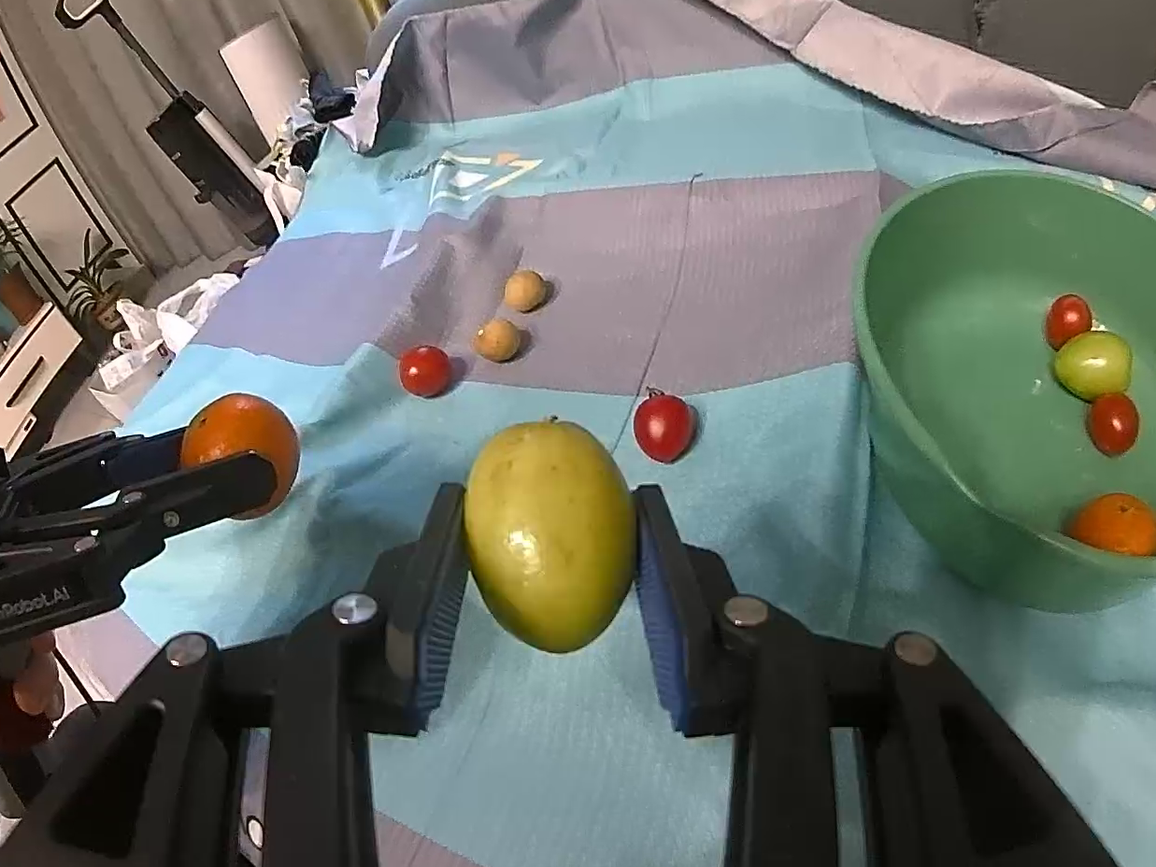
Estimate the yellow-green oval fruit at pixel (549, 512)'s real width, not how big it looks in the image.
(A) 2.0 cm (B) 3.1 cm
B
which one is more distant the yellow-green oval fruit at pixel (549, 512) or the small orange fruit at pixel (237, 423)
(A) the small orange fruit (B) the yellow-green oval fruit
A
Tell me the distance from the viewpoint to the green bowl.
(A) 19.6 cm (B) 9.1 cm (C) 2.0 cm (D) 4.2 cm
A
